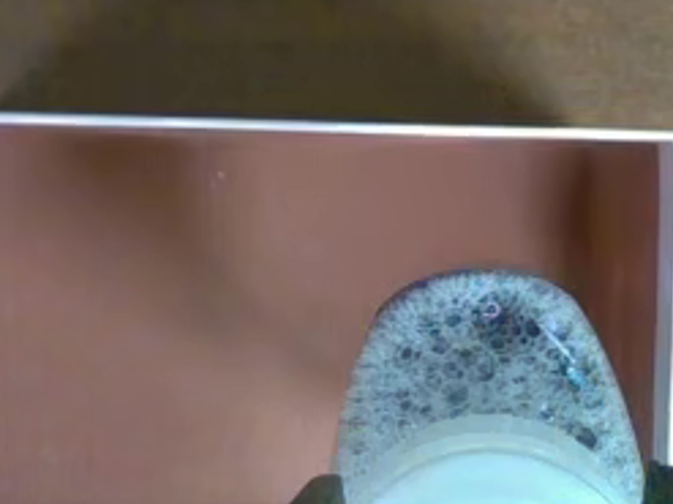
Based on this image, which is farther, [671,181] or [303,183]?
[303,183]

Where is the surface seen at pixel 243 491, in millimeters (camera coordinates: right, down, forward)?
(-27, 74, 284)

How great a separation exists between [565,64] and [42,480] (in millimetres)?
205

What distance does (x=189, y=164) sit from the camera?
0.275 metres

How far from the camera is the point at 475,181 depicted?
0.883 ft

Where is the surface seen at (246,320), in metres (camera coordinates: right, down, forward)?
(-0.026, 0.020, 0.279)

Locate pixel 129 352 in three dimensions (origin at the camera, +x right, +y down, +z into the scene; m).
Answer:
(-0.061, 0.030, 0.283)

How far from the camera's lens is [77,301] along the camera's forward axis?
11.12 inches

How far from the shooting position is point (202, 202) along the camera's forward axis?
0.276 meters

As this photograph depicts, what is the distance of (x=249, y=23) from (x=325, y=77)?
0.028 metres

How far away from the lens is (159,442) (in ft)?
0.933

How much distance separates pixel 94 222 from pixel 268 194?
5.3 centimetres

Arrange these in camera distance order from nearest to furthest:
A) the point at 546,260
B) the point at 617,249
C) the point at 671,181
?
the point at 671,181 < the point at 617,249 < the point at 546,260

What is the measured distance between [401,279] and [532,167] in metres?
0.053

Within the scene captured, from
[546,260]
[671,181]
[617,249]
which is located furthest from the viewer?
[546,260]

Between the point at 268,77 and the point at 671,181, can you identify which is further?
the point at 268,77

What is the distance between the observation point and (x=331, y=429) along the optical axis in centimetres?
28.0

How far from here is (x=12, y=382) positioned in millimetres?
286

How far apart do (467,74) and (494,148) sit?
0.024 m

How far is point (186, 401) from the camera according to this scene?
0.927 feet

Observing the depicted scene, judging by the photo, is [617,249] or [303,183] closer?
[617,249]

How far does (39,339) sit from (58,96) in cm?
7.4

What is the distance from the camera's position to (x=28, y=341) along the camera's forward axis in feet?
0.934
